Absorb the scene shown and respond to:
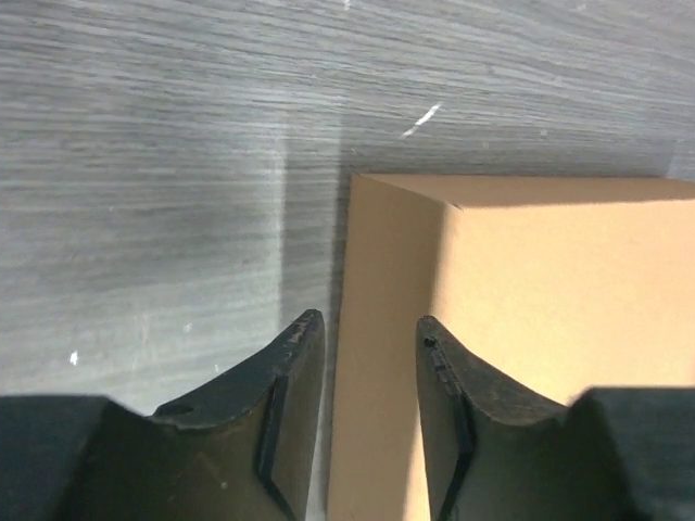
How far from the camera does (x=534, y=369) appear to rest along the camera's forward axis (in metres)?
0.196

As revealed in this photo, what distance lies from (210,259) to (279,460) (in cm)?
10.5

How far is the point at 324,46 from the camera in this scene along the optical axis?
17.1 cm

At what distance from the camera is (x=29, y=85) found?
0.439 ft

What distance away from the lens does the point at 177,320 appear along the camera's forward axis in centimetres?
17.5

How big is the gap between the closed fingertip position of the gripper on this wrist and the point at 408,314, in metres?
0.024

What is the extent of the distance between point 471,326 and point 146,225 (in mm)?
117

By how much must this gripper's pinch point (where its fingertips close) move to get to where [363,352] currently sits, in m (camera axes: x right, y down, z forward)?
(0.000, 0.020, 0.048)

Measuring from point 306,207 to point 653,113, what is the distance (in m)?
0.246

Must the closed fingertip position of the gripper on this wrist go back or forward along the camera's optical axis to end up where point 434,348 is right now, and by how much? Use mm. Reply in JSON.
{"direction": "back", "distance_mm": 43}

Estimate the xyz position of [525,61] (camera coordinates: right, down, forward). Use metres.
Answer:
(0.086, -0.096, 0.221)

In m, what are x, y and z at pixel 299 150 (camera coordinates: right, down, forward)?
(-0.018, -0.041, 0.178)

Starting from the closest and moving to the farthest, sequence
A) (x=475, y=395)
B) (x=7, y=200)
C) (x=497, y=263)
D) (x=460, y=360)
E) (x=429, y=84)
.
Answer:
(x=475, y=395)
(x=460, y=360)
(x=7, y=200)
(x=497, y=263)
(x=429, y=84)

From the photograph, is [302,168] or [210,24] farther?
[302,168]

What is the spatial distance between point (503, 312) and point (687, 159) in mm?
264

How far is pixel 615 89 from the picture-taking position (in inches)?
10.31

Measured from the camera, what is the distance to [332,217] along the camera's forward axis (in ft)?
0.638

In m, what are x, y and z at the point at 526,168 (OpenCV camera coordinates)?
(0.095, -0.049, 0.243)

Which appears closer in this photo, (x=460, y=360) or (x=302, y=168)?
(x=460, y=360)

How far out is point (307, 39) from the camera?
167 mm

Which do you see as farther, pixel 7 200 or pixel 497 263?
pixel 497 263

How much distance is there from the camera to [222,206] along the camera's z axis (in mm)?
170

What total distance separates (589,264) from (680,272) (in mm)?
89

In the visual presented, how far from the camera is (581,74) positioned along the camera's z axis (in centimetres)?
24.3

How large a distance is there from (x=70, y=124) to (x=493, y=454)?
5.73 inches

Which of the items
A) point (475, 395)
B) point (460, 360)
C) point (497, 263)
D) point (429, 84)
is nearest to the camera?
point (475, 395)

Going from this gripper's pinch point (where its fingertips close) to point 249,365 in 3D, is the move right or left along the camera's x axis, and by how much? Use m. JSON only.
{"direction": "left", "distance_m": 0.027}
